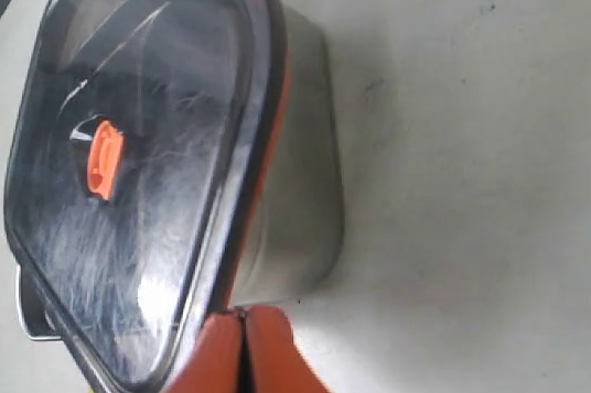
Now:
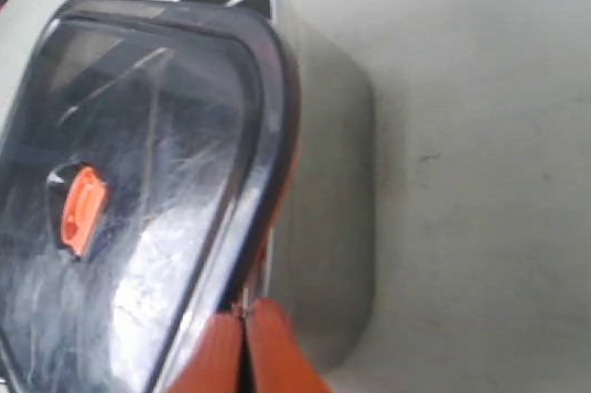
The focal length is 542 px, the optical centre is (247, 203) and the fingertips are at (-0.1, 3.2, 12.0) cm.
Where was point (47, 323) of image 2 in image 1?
[85, 262]
